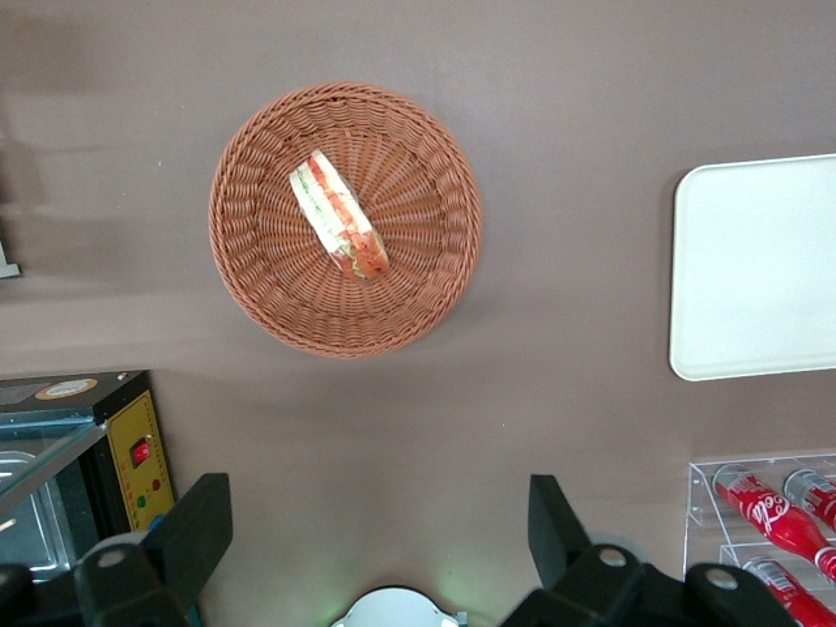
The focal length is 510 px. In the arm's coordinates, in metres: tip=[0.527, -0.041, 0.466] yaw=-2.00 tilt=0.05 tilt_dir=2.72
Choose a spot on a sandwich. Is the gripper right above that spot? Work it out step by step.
Sandwich: pixel (337, 216)
Where the gripper would land: (409, 282)
Error right in the image: about -0.067 m
Error up in the image: about 0.079 m
Image right, in the arm's axes = (cos(yaw), sin(yaw)) = (cos(-2.00), sin(-2.00)) = (-0.416, -0.909)
Image up, in the arm's axes = (-sin(yaw), cos(yaw)) = (0.909, -0.416)
Move = error right * image right + error up * image up = -0.067 * (-0.416, -0.909) + 0.079 * (0.909, -0.416) = (0.100, 0.028) m
Target = tip + move = (0.527, -0.041) + (0.100, 0.028) = (0.627, -0.013) m
Length of the move = sqrt(0.100^2 + 0.028^2) = 0.104 m
Lined up (within 0.02 m)? 0.104 >= 0.02, so no
